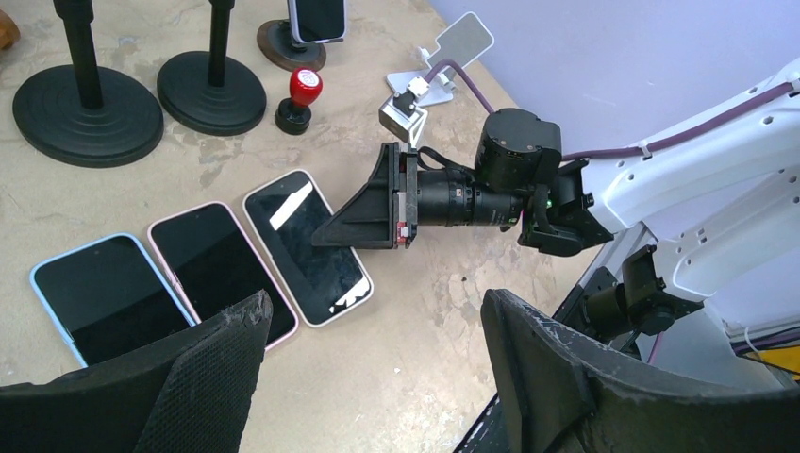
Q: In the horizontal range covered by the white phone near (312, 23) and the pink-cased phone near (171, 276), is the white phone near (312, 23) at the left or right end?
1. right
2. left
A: 1
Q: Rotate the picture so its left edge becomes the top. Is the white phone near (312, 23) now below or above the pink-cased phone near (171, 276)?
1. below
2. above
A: 1
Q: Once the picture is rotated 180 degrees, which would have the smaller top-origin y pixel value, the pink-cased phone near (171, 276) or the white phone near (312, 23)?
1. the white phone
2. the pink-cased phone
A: 2
